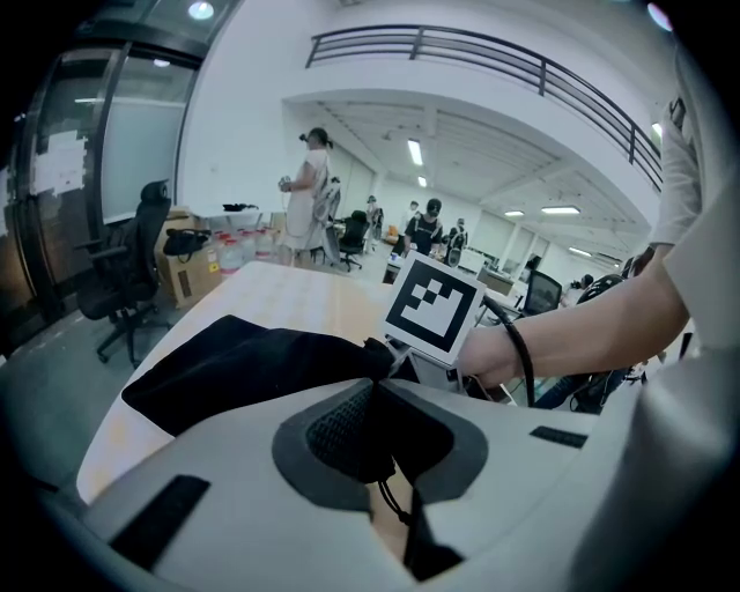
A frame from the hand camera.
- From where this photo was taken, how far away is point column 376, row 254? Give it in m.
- I'd estimate 4.76 m.
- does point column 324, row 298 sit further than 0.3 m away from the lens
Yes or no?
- Yes
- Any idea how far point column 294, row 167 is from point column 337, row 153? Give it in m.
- I get 1.48 m.
